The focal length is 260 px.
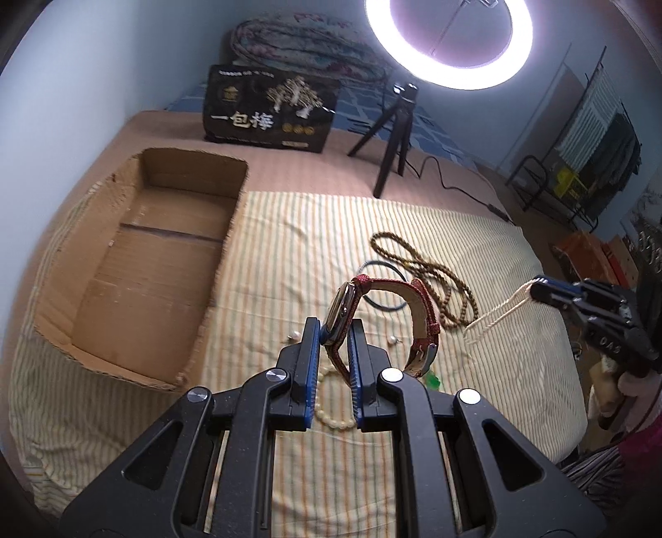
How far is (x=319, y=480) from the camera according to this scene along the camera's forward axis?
6.21 inches

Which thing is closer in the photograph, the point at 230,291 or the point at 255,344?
the point at 255,344

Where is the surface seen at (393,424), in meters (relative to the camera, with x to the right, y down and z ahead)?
(0.019, 0.050, 0.064)

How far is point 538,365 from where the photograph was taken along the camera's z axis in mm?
285

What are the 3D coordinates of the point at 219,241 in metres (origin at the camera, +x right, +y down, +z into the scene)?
(-0.125, -0.021, 0.265)

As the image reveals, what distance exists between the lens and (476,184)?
60.4cm

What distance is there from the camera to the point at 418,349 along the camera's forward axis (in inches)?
4.70

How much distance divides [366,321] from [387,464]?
6.01 inches

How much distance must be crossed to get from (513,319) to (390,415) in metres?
0.388

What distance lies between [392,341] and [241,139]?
0.411 m

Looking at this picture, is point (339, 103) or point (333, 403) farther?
point (339, 103)

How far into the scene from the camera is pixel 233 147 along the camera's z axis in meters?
0.406

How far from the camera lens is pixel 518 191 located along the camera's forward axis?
163.8 centimetres

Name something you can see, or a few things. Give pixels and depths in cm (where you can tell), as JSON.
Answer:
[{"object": "strand", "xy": [497, 315]}, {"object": "red-strapped watch", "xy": [422, 315], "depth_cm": 11.9}, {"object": "box", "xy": [190, 174], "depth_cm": 28.1}]

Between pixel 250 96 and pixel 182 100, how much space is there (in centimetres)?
40.0

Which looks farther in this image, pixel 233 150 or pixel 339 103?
pixel 339 103

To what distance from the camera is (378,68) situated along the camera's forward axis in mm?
876

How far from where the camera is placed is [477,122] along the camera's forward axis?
150.7 centimetres
